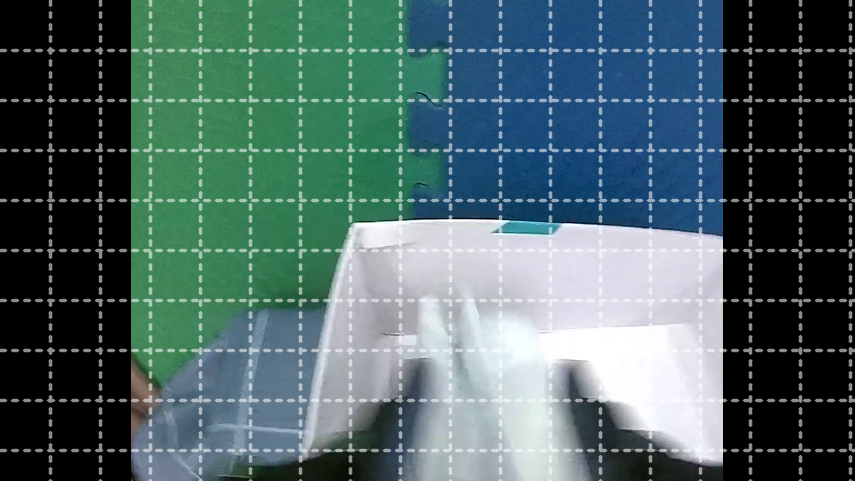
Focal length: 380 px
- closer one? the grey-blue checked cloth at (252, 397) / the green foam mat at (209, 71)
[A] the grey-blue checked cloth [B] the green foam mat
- B
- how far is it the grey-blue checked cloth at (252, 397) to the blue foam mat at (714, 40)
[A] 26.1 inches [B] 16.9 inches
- B
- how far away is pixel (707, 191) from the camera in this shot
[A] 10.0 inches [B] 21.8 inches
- A
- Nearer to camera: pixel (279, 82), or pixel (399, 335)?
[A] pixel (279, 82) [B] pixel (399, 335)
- A
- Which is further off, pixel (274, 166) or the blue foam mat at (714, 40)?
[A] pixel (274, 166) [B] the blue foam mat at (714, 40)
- A
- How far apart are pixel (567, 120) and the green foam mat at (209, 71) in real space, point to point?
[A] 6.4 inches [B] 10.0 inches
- B
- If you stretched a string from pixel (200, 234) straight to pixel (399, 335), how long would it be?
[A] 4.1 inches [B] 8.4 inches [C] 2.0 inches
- B
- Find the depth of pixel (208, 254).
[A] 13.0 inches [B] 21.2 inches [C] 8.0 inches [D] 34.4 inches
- A
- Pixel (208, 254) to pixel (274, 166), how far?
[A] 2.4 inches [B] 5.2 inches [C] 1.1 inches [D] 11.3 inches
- B
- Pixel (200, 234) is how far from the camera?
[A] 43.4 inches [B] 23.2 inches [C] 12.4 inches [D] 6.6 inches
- C
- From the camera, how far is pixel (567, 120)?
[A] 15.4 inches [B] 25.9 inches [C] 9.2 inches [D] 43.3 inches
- C
